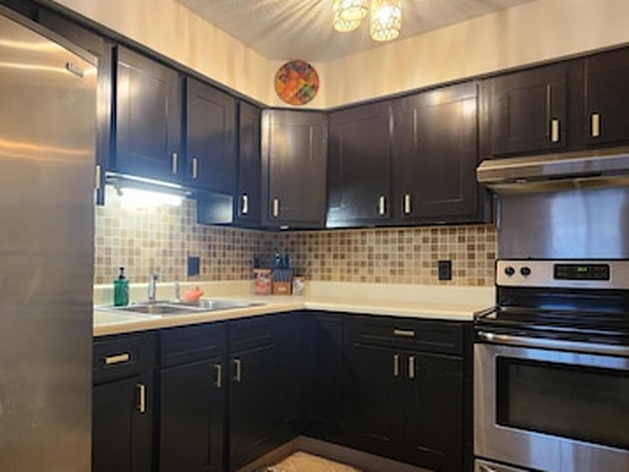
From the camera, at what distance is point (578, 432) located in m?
2.25

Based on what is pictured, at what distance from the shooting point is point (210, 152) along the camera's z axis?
8.92 ft

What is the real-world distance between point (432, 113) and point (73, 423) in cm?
252

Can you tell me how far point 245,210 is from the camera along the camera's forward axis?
3.00 m

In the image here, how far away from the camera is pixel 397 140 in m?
3.10

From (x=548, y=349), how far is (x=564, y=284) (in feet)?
1.95

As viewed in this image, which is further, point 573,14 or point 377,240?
point 377,240

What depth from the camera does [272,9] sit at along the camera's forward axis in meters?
2.61

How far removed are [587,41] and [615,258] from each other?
41.5 inches

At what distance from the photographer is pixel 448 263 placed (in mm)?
3175

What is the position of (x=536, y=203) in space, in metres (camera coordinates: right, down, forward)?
(1.14, -0.16, 2.88)

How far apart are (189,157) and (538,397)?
201cm

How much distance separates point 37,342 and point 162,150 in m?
1.38

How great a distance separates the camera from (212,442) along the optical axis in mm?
2188

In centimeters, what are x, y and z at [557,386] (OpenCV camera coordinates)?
(101, 66, 231)

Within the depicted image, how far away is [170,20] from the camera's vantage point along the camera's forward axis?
2.39 meters

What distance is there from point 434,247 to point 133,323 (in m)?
2.06

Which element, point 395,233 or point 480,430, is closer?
point 480,430

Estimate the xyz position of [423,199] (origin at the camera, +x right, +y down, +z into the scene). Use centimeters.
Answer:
(60, -20, 300)

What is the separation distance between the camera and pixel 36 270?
118cm

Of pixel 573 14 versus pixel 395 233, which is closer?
pixel 573 14
